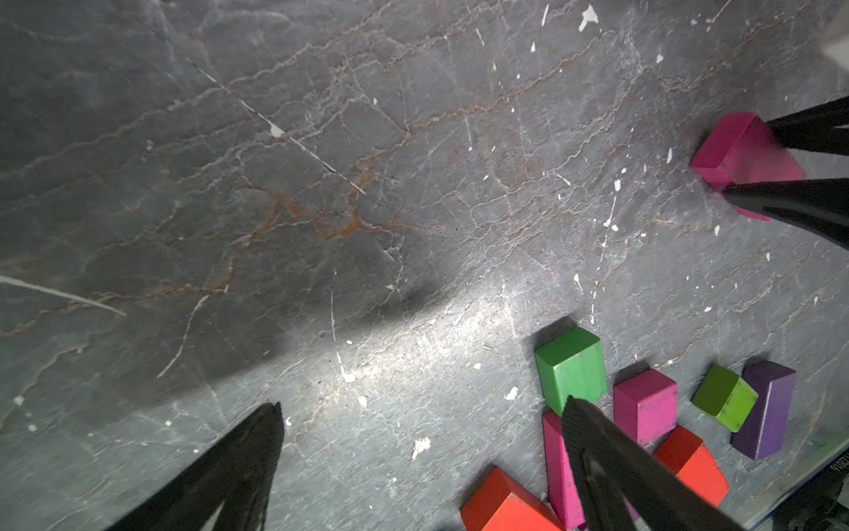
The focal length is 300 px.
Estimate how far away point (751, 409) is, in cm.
19.8
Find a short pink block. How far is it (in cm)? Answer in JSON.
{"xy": [644, 395], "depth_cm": 16.6}
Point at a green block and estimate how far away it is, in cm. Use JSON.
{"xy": [570, 360], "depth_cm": 14.2}
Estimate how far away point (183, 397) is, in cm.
10.9
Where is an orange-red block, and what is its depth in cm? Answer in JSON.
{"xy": [502, 507], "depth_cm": 14.5}
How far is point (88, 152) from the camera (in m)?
0.090
